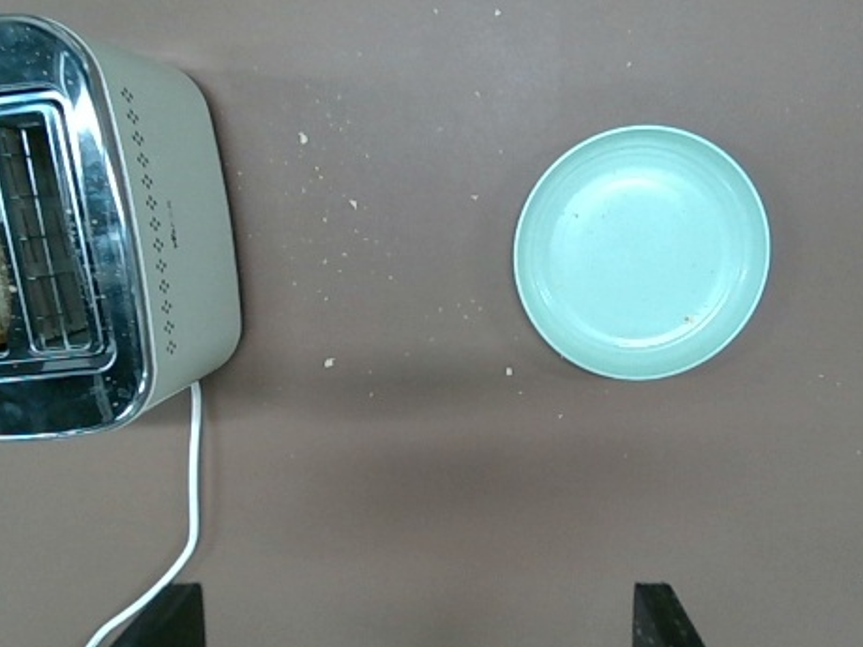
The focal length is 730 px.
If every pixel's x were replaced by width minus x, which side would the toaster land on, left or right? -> Right.
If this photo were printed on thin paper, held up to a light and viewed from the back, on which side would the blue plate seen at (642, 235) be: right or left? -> Left.
